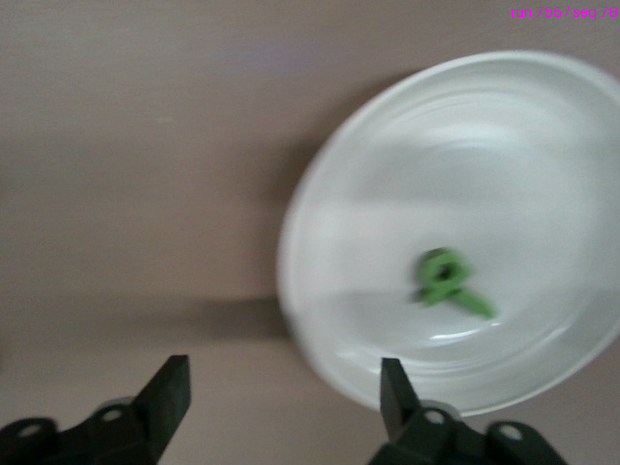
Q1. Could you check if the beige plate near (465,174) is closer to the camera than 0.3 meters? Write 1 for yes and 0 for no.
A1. 1

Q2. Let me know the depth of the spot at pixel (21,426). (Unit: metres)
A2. 0.102

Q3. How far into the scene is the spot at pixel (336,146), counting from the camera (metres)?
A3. 0.167

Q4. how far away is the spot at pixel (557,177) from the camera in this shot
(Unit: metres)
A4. 0.198

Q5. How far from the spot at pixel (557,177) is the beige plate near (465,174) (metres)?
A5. 0.051

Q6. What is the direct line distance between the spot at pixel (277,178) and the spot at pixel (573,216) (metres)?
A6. 0.164

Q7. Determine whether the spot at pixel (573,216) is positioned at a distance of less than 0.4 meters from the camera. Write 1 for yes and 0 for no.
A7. 1

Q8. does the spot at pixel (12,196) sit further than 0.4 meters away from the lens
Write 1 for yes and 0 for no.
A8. 0

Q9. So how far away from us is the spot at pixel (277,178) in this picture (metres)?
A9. 0.192

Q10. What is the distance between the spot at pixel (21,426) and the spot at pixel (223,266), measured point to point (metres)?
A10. 0.114

